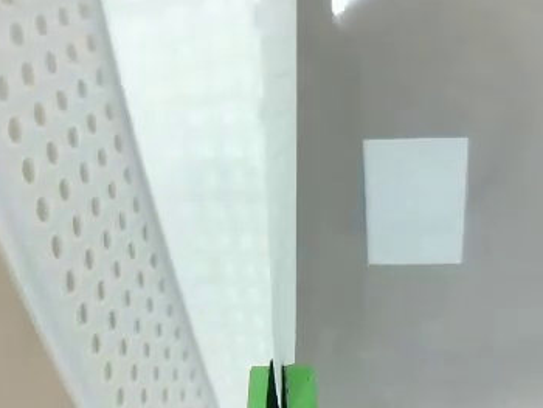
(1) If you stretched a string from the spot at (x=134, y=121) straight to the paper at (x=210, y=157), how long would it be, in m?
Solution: 0.031m or so.
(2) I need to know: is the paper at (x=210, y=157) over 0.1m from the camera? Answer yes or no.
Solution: yes
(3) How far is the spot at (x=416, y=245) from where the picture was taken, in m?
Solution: Depth: 0.202m.
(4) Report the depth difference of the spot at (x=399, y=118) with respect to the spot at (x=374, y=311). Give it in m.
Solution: That's about -0.037m.
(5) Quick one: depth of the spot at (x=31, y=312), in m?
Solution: Estimated at 0.150m.
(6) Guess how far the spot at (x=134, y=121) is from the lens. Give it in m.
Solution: Around 0.198m.
